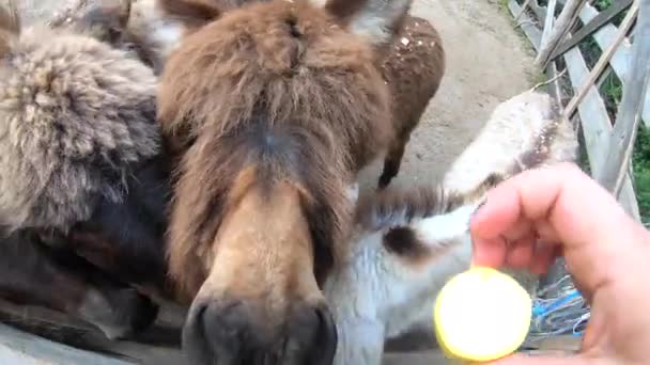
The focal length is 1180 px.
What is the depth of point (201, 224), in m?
2.44
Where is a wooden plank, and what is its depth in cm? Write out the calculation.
Location: (596, 127)
Edge pixels: (570, 50), (636, 219)
Size in the image = √((636 − 570)² + (219 − 50)²) = 181 px
Actual size ≈ 60.0 cm
Depth = focal length × actual size ÷ size in the image = 1180 × 60.0 ÷ 181 = 391.2 cm
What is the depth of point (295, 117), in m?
2.45
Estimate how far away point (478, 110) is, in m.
4.62
